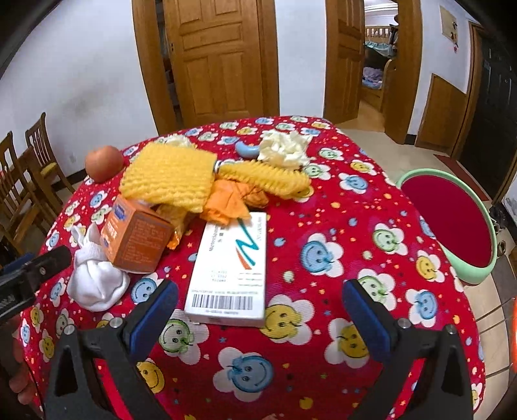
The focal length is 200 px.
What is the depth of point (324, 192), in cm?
20.5
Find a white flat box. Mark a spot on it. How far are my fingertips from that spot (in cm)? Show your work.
Where the fingertips would meet: pixel (260, 279), depth ≈ 12.9 cm
White flat box: pixel (231, 268), depth ≈ 12.7 cm
Forward = object depth − fingertip depth = 12.7 − 12.9 = -0.2 cm
Right of the fingertips ≈ -1.9 cm
Down from the fingertips ≈ -0.8 cm
Distance = √(forward² + right² + down²) = √((-0.2)² + (-1.9)² + (-0.8)²) = 2.1 cm
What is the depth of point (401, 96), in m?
1.242
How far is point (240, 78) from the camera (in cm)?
127.1
